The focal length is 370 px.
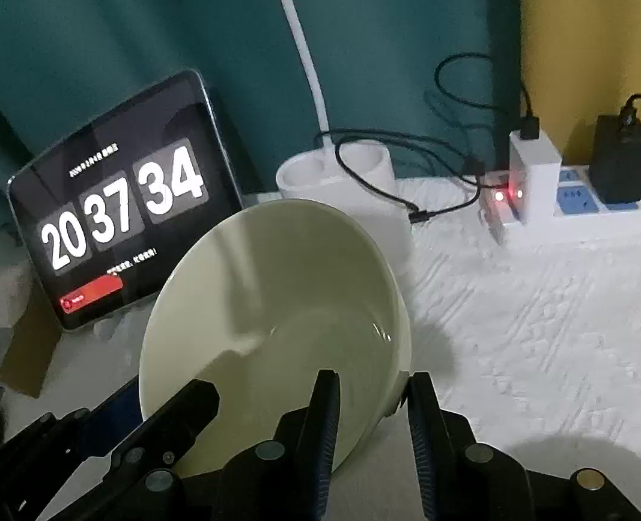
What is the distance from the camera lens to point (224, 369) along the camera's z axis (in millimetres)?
174

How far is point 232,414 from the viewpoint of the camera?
16.3 centimetres

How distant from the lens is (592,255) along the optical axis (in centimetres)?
23.1

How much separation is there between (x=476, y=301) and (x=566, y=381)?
0.086 meters

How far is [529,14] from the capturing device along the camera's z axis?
18.3 centimetres

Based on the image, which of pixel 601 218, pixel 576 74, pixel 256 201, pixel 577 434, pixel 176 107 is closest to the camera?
pixel 577 434

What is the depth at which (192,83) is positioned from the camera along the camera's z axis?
0.897ft

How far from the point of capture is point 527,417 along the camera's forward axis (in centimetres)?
17.9

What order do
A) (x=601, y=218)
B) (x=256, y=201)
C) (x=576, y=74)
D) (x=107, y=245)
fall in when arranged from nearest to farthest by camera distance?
(x=576, y=74), (x=601, y=218), (x=107, y=245), (x=256, y=201)

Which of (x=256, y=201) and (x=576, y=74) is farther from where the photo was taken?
(x=256, y=201)

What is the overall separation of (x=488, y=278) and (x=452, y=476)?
8.28 inches

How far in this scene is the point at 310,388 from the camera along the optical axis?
16.2cm

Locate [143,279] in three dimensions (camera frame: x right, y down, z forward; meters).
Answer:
(-0.168, 0.016, 0.320)

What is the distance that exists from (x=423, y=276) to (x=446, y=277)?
0.017 m

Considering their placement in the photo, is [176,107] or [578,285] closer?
[578,285]

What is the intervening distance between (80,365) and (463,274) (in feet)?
1.232

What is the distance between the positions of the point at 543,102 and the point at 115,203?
0.370 meters

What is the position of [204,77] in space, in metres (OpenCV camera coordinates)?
(-0.107, -0.161, 0.288)

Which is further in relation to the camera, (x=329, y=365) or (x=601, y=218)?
(x=601, y=218)

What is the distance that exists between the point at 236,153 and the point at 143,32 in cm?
15.8

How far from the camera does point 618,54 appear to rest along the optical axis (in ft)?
0.564

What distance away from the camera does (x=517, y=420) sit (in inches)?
7.10

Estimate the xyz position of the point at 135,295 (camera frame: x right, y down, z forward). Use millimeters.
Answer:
(-179, 30, 324)
